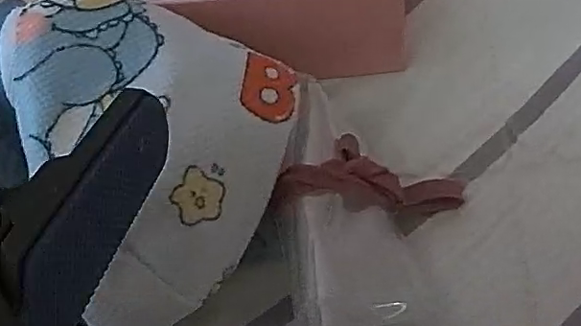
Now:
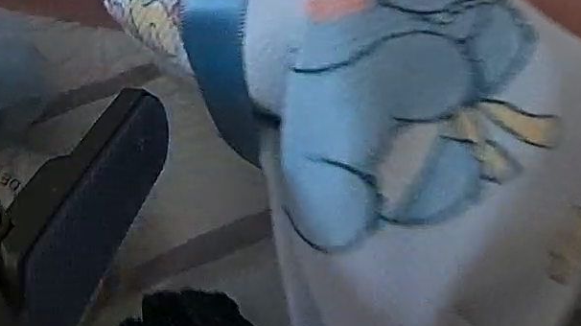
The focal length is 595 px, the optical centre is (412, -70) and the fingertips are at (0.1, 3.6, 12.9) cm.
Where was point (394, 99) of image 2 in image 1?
[62, 91]
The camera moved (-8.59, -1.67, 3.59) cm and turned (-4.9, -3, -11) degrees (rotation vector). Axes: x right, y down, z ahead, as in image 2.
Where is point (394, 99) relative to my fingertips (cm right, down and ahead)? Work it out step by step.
Same point in image 1: (62, 91)
Lens distortion: too large to triangulate
Depth by eye ≈ 9.9 cm
Right of the camera = (x − centre x) × depth / focal length = (394 − 412) × 9.9 / 595 = -0.3 cm
Down from the camera = (y − centre y) × depth / focal length = (99 − (-70)) × 9.9 / 595 = 2.8 cm
From the fingertips = (right, down, depth) − fingertips = (-0.3, 2.8, 9.9) − (0.1, 3.6, 12.9) = (-0.4, -0.8, -3.0) cm
Between the fingers? maybe
